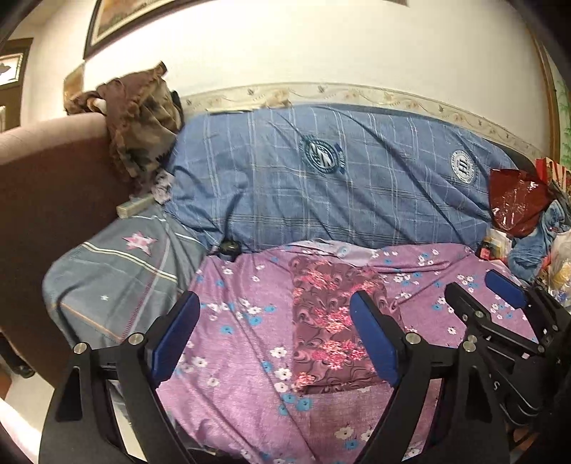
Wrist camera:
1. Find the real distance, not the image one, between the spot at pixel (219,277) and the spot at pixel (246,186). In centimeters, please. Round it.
approx. 29 centimeters
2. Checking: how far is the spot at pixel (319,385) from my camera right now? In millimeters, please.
approx. 248 millimeters
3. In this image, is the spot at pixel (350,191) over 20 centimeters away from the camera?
yes
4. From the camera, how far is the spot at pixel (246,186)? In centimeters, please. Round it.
approx. 66 centimeters
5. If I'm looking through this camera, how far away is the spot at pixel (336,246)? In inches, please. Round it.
approx. 24 inches
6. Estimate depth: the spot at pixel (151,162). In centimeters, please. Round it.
approx. 68 centimeters
